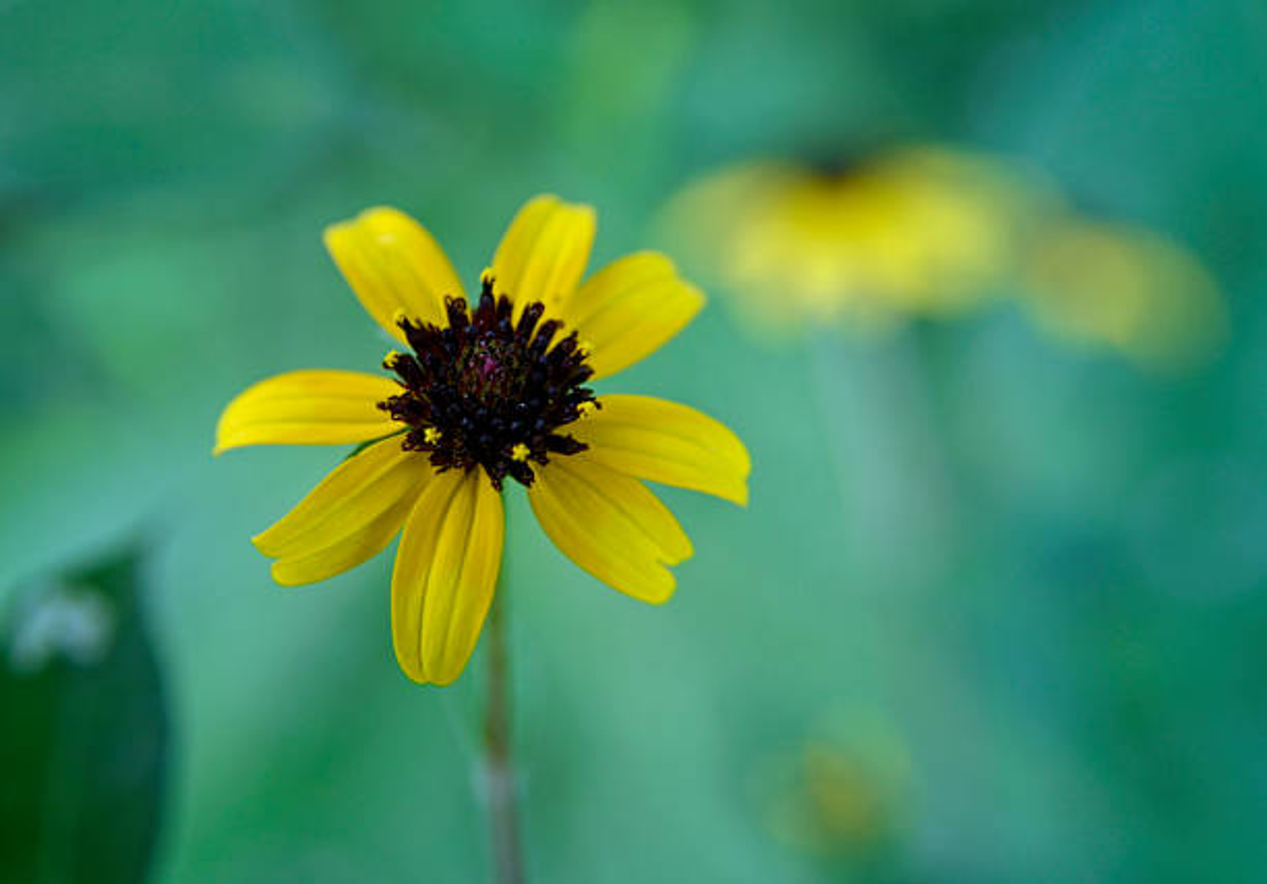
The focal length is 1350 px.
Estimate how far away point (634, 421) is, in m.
0.090
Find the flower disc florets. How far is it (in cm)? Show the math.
Location: (489, 388)
Edge pixels: (384, 365), (595, 402)
Size in the image = √((595 − 384)² + (402 − 365)²) = 214 px
Physical size ≈ 1.5 cm
Distance from the camera = focal length × physical size / size in the image = 1350 × 1.5 / 214 = 9.5 cm
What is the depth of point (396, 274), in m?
0.093
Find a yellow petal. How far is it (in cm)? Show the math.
Location: (446, 574)
Edge pixels: (423, 682), (466, 473)
Size in the image = √((466 − 423)² + (682 − 473)²) = 213 px
Physical size ≈ 1.3 cm
Distance from the camera = focal length × physical size / size in the image = 1350 × 1.3 / 213 = 8.2 cm
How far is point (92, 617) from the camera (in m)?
0.094
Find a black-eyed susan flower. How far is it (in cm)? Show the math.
Location: (489, 425)
Edge pixels: (257, 537), (700, 305)
Size in the image = √((700 − 257)² + (537 − 305)²) = 500 px
Physical size ≈ 3.3 cm
Distance from the camera = focal length × physical size / size in the image = 1350 × 3.3 / 500 = 8.9 cm
